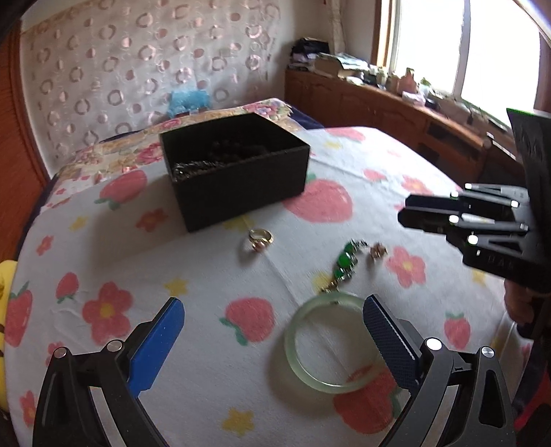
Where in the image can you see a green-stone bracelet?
[346,264]

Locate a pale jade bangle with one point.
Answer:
(333, 346)

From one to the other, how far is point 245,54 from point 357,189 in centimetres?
204.3

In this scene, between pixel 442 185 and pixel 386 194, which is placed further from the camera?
pixel 442 185

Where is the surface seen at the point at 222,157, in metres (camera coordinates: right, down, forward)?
(-0.065, -0.082, 0.263)

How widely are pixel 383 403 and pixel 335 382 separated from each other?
3.9cm

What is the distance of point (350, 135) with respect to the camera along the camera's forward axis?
14.80 inches

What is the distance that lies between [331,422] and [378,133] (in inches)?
18.86

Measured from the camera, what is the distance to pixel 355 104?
54.18 inches

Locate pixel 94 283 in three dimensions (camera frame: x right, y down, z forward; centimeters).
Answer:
(-16.2, 5.1, 14.6)

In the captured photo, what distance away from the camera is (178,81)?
60.52 inches

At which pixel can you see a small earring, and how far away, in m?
(378, 250), 0.180 m

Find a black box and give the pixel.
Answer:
(235, 166)

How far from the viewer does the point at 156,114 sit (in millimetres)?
1619

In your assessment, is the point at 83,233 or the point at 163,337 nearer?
the point at 163,337

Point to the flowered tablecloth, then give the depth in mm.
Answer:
(202, 279), 161 mm

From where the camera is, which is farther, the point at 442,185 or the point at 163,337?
the point at 442,185

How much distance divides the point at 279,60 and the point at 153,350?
2385 millimetres

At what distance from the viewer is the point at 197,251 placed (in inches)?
7.07

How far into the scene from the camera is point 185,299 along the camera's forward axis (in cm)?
14.7

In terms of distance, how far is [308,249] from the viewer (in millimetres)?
185

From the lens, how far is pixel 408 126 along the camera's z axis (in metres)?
1.08

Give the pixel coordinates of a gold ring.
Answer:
(260, 239)
